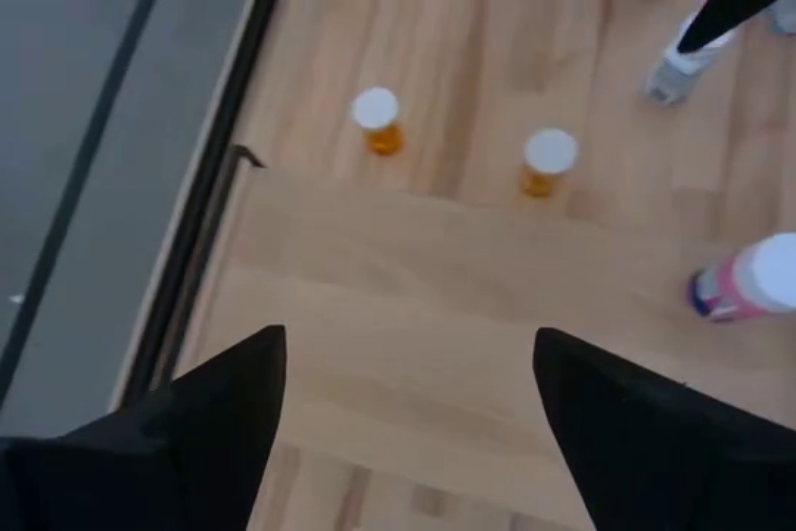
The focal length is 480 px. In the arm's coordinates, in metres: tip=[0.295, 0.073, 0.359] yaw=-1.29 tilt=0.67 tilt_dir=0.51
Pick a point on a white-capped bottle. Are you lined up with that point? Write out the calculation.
White-capped bottle: at (780, 278)
Going straight down, the gripper lands at: (454, 395)
Offset right in the image: about 0.165 m
Offset up in the image: about 0.050 m
Image right, in the arm's axes = (cos(yaw), sin(yaw)) = (cos(-1.29), sin(-1.29)) = (0.277, -0.961)
Image up, in the arm's axes = (-sin(yaw), cos(yaw)) = (0.961, 0.277)
Move = offset right * image right + offset up * image up = 0.165 * (0.277, -0.961) + 0.050 * (0.961, 0.277) = (0.094, -0.145) m
New position = tip + move = (0.295, 0.073) + (0.094, -0.145) = (0.389, -0.072) m
Distance to move = sqrt(0.094^2 + (-0.145)^2) = 0.173 m
Lined up (within 0.02 m)? 0.173 >= 0.02, so no
